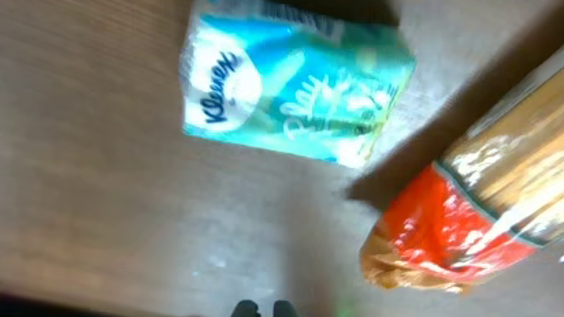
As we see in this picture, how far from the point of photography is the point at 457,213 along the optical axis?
20.4 cm

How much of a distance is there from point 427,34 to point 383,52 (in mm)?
31

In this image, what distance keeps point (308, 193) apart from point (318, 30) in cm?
10.4

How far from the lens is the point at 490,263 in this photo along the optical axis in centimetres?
21.8

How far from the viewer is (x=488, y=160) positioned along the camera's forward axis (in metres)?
0.190

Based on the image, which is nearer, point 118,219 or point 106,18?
point 106,18

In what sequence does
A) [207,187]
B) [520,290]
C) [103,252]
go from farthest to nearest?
[520,290], [103,252], [207,187]

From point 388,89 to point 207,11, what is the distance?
0.067 metres

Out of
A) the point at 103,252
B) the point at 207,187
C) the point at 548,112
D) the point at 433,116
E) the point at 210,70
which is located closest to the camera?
the point at 210,70

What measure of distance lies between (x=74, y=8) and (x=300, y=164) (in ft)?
0.391

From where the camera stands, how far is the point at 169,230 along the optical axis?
0.252m

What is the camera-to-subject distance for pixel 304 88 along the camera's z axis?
15.4cm

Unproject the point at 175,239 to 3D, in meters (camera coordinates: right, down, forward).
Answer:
(-0.063, 0.048, 0.258)

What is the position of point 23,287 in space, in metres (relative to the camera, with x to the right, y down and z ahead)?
(-0.176, 0.088, 0.293)

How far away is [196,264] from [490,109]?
18.7 centimetres

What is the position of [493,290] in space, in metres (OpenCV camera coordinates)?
(0.143, 0.089, 0.305)

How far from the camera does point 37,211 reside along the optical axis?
0.238 metres

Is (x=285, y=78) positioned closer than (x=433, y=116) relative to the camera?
Yes

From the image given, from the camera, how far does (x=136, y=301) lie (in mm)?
306

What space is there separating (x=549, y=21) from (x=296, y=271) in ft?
0.627

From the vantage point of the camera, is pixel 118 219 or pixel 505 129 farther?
pixel 118 219

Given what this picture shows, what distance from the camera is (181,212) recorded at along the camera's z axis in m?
0.242

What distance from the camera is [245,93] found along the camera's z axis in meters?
0.155
